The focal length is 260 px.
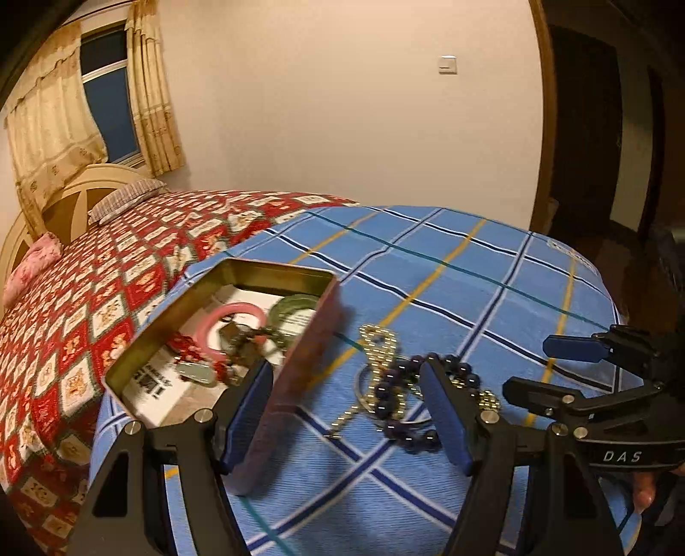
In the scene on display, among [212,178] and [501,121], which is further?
[212,178]

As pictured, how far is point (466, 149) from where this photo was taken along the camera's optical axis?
97.8 cm

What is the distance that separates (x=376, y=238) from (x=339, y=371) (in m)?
0.215

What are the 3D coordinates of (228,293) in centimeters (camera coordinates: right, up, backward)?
(-13.8, 0.2, -29.1)

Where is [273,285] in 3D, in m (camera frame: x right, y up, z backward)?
(-0.078, 0.011, -0.279)

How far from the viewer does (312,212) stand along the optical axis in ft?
1.423

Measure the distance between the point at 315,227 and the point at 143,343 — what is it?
293 mm

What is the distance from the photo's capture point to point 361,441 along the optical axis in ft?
0.520

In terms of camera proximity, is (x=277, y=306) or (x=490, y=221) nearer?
(x=277, y=306)

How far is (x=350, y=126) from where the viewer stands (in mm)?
1232

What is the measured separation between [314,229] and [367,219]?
0.083 metres

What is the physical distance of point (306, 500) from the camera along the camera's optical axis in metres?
0.126

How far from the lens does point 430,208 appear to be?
41.7 centimetres

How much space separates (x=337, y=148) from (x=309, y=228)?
1.228 meters

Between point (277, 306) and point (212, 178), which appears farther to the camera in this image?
point (212, 178)

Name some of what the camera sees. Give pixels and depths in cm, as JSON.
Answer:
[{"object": "open rectangular pink metal tin", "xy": [300, 377], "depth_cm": 18.4}]

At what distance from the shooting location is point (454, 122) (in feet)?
3.045

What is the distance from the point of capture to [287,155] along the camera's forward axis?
159.9 centimetres
